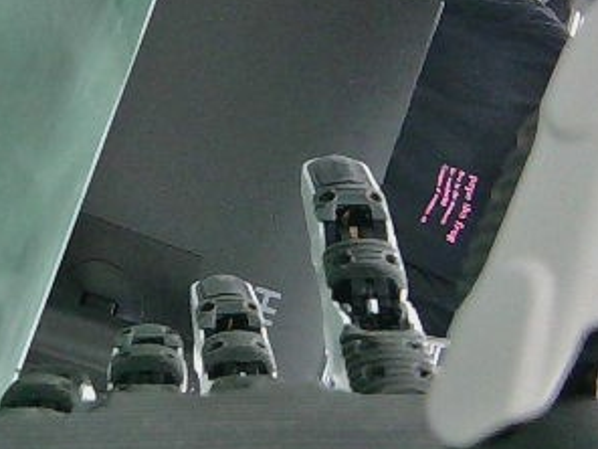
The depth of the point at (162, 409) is 0.098 m.
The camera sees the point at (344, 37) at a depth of 0.605 m.
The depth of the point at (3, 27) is 0.126 m.
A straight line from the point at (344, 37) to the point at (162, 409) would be 0.528 m long.
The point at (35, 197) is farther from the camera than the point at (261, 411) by 0.127 m.
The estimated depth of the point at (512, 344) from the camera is 0.075 m.
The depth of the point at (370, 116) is 0.612 m.
